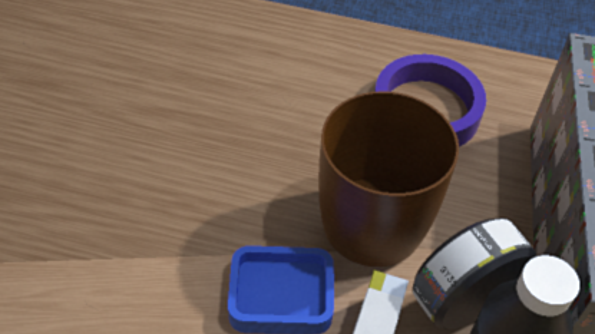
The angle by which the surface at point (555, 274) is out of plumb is 90°.
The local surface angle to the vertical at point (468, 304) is 0°.
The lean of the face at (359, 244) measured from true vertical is 6°.
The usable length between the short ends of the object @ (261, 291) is 64 millimeters.
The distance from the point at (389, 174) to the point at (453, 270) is 141 millimeters.
